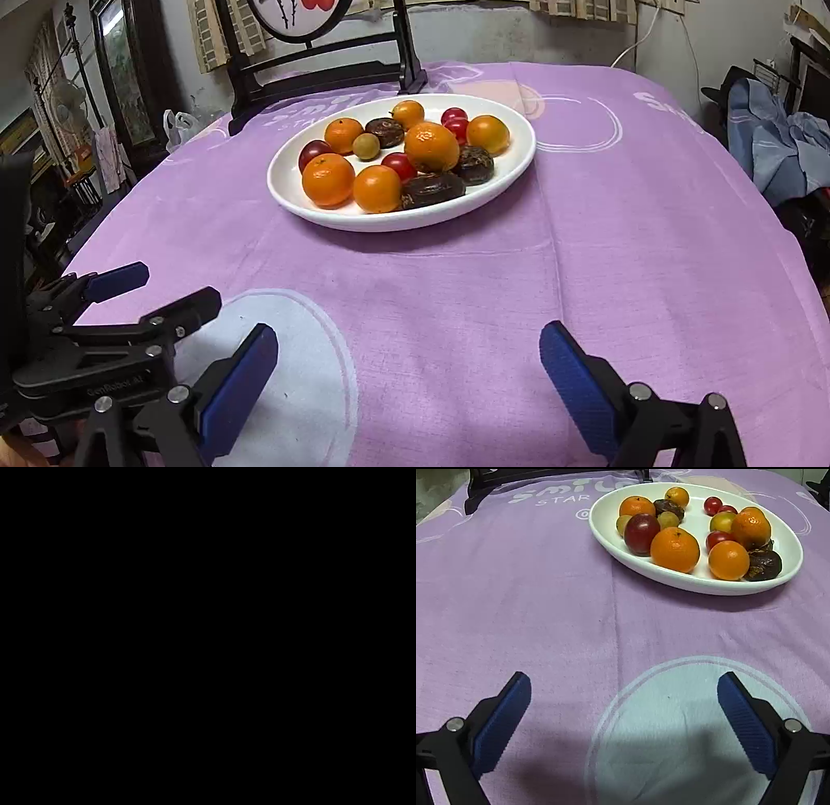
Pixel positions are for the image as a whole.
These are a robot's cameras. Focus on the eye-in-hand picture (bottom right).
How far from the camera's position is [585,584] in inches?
8.82

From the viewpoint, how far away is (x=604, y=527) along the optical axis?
257 mm

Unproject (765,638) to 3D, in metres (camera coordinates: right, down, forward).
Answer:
(0.120, 0.004, 0.186)

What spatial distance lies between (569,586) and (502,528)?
0.17m

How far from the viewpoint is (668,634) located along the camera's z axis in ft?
0.62

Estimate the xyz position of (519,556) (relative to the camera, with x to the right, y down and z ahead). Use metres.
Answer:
(-0.118, -0.089, 0.253)

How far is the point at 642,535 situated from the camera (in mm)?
220

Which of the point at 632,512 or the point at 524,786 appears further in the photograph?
the point at 632,512

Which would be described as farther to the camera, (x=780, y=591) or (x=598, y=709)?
(x=780, y=591)

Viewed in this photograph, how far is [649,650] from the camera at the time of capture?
0.18 metres

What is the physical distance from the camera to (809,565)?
244 mm

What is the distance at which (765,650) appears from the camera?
7.05 inches

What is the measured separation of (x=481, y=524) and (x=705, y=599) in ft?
1.10

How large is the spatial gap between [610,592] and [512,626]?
9.1 centimetres

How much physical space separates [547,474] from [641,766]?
0.49 meters

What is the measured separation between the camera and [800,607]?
206mm

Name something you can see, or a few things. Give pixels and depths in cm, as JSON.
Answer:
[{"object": "white plate", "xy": [791, 551], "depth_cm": 22.8}, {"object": "dark plum", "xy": [642, 533], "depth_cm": 21.9}, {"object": "pale circle", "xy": [683, 752], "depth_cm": 13.8}]

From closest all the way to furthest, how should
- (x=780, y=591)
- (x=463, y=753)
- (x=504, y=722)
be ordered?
1. (x=463, y=753)
2. (x=504, y=722)
3. (x=780, y=591)
